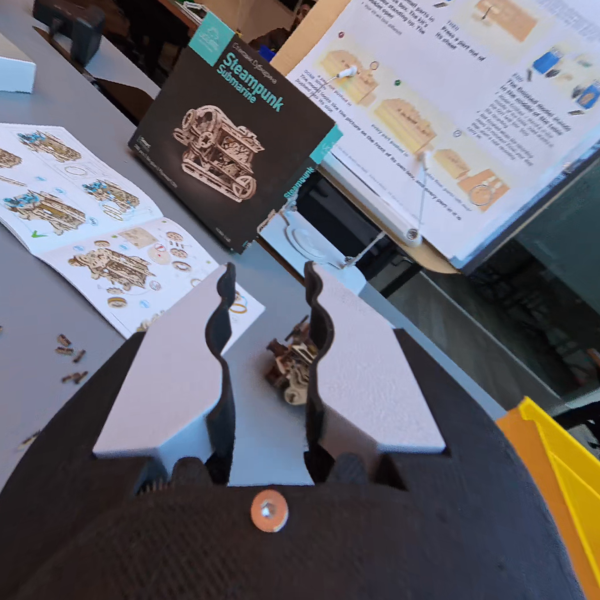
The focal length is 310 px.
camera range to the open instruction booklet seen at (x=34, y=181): 25.0 centimetres
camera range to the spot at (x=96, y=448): 6.1 centimetres
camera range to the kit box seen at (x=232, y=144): 33.3 centimetres
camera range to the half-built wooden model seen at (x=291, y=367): 25.3 centimetres
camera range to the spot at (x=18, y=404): 15.7 centimetres
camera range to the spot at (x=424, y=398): 7.6 centimetres
